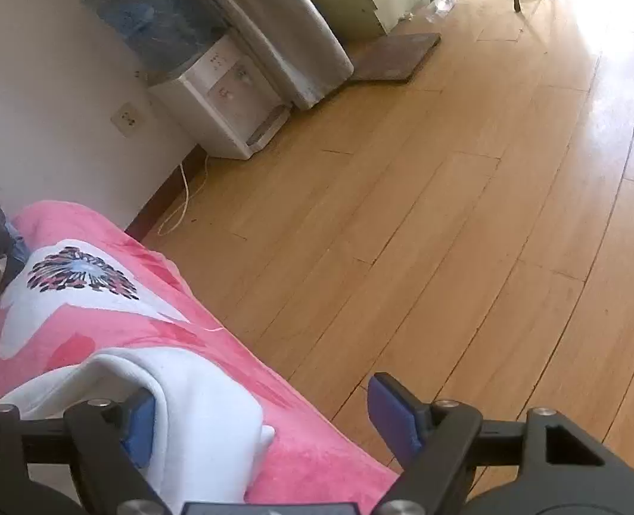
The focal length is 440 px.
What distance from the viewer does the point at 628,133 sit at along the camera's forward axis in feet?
2.46

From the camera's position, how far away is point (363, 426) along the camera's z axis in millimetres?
701

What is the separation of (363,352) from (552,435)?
0.72 m

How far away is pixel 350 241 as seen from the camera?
37.73 inches

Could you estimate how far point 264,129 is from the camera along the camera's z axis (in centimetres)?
137.3

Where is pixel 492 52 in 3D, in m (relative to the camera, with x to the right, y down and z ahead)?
(0.514, -0.588, 1.116)

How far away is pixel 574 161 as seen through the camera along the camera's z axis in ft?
2.57

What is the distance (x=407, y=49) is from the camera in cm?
128.0

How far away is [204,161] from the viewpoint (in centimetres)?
151.6

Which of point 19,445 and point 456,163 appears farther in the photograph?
point 456,163

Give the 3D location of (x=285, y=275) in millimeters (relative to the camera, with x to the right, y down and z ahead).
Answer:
(-70, 40, 994)

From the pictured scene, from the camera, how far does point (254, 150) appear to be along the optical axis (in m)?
1.37

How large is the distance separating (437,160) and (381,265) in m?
0.29

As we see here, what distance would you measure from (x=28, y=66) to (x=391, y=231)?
3.726 ft

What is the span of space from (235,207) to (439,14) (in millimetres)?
1008

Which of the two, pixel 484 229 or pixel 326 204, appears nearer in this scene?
pixel 484 229

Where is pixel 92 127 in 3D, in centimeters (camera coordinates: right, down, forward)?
(-69.7, -42.1, 123.5)

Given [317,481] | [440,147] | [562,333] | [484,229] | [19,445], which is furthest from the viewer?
[440,147]

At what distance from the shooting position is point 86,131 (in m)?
1.23

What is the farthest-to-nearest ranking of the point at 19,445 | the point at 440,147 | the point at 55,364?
the point at 440,147 → the point at 55,364 → the point at 19,445

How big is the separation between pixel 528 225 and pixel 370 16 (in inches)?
38.93

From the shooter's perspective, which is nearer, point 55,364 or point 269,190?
point 55,364

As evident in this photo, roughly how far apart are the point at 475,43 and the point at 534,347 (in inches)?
38.07
